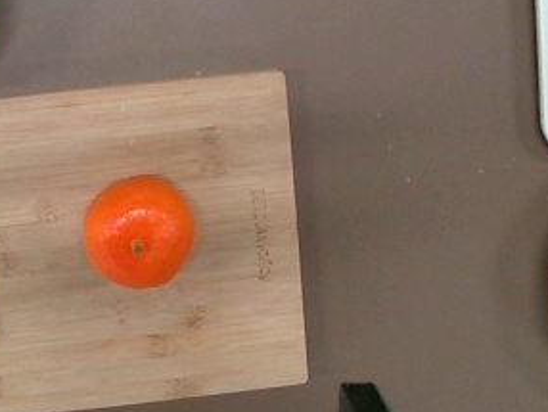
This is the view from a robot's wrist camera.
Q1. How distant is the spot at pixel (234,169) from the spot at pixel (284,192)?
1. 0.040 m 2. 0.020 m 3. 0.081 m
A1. 1. 0.040 m

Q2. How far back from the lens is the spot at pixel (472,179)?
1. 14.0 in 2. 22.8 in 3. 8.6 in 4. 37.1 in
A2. 2. 22.8 in

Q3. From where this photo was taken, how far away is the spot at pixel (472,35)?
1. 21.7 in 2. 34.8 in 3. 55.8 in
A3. 1. 21.7 in

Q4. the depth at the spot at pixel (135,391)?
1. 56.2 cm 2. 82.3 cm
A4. 1. 56.2 cm

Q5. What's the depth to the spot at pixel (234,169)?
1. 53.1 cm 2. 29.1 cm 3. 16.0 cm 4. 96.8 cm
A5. 1. 53.1 cm

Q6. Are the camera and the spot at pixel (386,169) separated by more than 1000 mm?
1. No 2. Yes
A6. 1. No

